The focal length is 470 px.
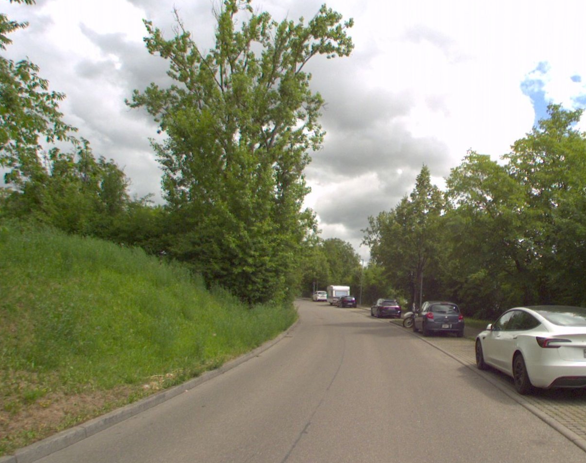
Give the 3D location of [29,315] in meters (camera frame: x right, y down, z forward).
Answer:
(-4.40, 1.52, 9.33)

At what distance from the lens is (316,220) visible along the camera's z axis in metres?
28.8

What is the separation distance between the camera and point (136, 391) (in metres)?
7.69

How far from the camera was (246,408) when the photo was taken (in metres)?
6.91

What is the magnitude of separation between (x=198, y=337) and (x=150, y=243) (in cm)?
1756

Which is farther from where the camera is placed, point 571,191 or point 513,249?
point 513,249

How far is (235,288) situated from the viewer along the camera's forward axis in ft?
72.4

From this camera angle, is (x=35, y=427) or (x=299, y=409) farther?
(x=299, y=409)

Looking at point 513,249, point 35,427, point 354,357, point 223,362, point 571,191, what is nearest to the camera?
point 35,427

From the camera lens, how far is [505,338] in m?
7.74

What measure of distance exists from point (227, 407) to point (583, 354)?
5.34m

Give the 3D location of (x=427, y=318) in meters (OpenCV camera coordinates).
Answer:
(5.48, 3.45, 18.20)

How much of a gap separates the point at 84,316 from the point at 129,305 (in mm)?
3770

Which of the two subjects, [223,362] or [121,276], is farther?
[121,276]

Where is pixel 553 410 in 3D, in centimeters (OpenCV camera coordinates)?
(348, 235, 548)

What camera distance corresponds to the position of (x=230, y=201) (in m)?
26.7

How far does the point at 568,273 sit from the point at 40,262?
51.6 ft

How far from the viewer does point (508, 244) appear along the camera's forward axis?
787 inches

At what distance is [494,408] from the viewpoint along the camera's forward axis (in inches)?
235

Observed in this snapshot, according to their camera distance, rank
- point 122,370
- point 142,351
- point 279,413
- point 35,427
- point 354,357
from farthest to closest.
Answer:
point 354,357 > point 142,351 > point 122,370 > point 279,413 > point 35,427

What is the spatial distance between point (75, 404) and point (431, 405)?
472 cm

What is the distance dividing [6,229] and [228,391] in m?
3.88

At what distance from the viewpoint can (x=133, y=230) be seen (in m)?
27.2
